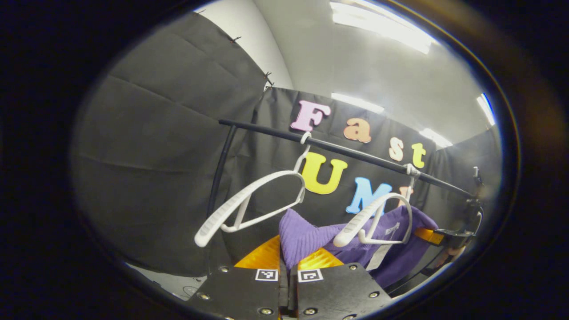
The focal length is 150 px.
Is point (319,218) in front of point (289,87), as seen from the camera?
yes
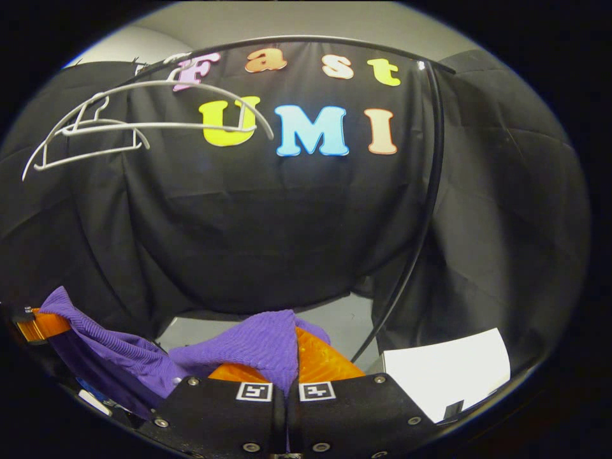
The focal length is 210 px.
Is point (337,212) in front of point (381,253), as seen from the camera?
yes
